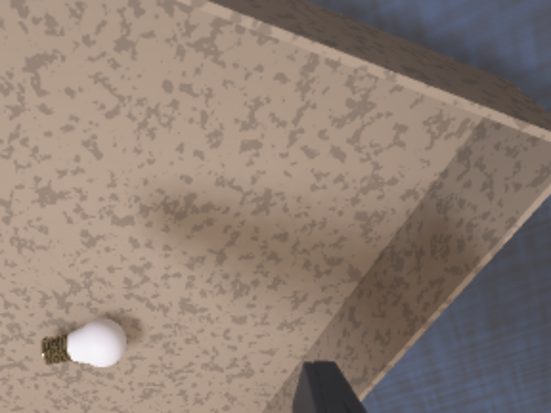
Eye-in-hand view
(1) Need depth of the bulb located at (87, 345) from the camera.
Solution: 21.7 centimetres
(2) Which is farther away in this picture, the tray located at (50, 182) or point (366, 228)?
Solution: point (366, 228)
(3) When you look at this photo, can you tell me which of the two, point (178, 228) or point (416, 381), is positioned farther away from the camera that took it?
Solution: point (416, 381)
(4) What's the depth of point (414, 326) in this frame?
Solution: 20.4 centimetres
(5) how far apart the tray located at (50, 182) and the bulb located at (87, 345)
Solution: 6.7 centimetres
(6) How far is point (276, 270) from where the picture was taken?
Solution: 23.3 centimetres
